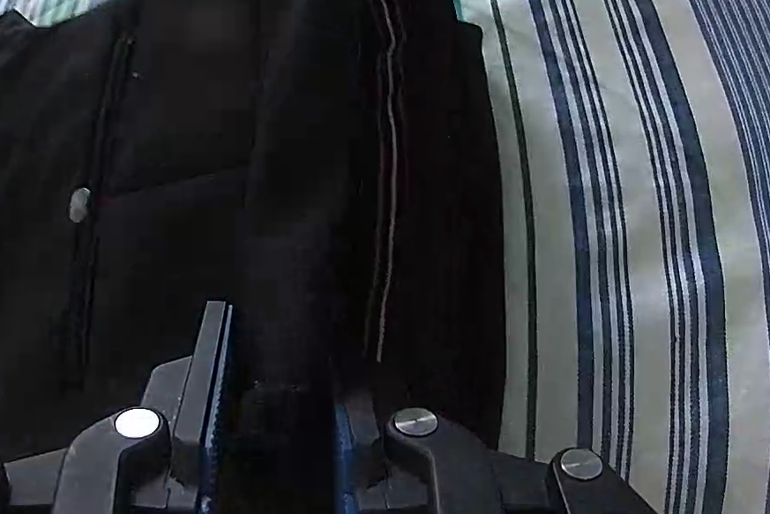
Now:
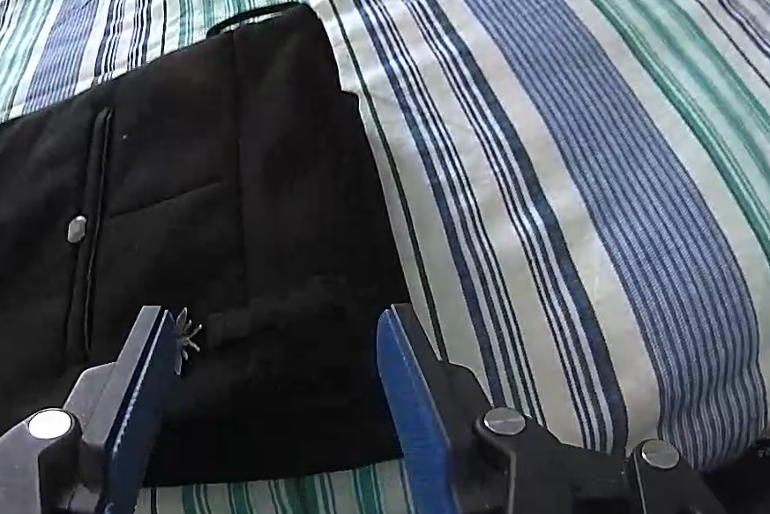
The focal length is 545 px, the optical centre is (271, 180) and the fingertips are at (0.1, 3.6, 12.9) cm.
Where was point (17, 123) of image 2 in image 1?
[63, 29]
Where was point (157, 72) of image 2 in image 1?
out of view
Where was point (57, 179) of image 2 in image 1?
[73, 123]
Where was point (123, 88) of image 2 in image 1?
[147, 5]
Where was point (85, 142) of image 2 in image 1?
[102, 77]
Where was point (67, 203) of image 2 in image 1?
[77, 159]
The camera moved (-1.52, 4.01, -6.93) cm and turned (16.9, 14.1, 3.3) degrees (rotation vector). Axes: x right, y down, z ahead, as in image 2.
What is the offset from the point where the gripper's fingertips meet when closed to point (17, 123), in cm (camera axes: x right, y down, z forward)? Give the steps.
Match in image 1: (63, 29)
Lens distortion: noticeable, but triangulation still works here
Corrected for the turn = (63, 29) rotated by (-16.9, -14.1, -3.3) degrees = (-104, 203)
Parallax in x = -104 - 17 = -121 px
Pixels from centre = -104 - 271 = -375 px
Depth = (focal length * move right - pixels from centre * move ahead) / parallax = (545 * (-1.52) - (-375) * (-6.93)) / (-121) = (-828.4 - 2598.75) / (-121) = -3427.15 / (-121) = 28.3 cm
Right of the camera ≈ -14.4 cm
Down from the camera ≈ -3.2 cm
Offset = (right, down, depth) - fingertips = (-14.4, -3.2, 28.3) - (0.1, 3.6, 12.9) = (-14.5, -6.8, 15.4) cm
Would closing now pinch that exact spot? no
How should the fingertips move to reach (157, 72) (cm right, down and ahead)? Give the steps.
Match in image 1: out of view, so can't triangulate
Estimated depth ≈ 23.6 cm
Right of the camera ≈ -5.1 cm
Down from the camera ≈ -4.8 cm
Offset = (right, down, depth) - fingertips = (-5.1, -4.8, 23.6) - (0.1, 3.6, 12.9) = (-5.2, -8.4, 10.7) cm
Would closing now pinch that exact spot? no
